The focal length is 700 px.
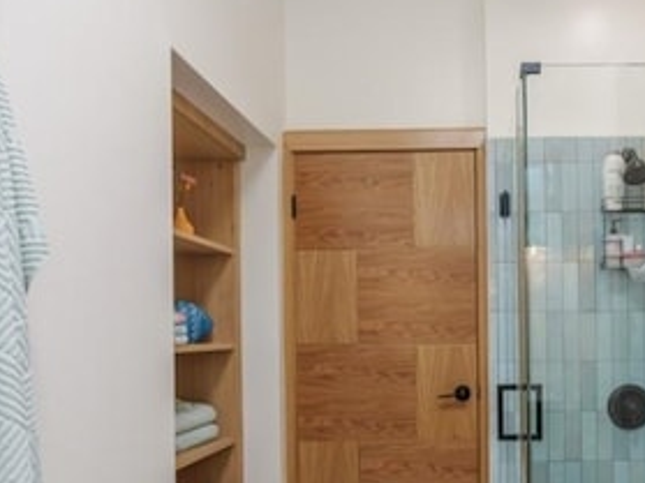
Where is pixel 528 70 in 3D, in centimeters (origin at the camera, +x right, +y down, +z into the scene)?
(63, -51, 213)

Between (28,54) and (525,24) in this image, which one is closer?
(28,54)

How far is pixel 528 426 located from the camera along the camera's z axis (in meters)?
1.98

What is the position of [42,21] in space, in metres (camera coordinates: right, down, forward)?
(-0.45, -0.36, 1.39)

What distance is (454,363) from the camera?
8.83 feet

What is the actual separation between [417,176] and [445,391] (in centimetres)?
85

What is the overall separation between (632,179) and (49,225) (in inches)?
64.5

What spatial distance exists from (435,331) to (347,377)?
1.29ft

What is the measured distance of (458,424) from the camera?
8.73ft

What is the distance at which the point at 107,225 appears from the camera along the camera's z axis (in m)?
1.55

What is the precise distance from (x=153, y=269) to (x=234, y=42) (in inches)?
37.0

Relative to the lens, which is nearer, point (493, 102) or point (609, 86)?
point (609, 86)

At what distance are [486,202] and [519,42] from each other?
59 centimetres

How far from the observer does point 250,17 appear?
8.41ft

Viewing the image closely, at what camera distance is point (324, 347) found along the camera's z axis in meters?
2.81

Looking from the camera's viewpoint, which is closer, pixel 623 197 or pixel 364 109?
pixel 623 197

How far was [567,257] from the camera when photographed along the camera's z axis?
2135 mm

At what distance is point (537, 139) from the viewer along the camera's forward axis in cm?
219

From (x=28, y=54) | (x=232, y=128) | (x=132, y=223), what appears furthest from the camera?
(x=232, y=128)

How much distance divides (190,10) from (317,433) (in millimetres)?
1565

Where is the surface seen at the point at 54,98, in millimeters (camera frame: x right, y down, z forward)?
(-448, -238, 1407)

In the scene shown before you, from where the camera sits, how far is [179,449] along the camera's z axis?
231 centimetres

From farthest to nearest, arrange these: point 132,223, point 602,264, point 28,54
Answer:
1. point 602,264
2. point 132,223
3. point 28,54
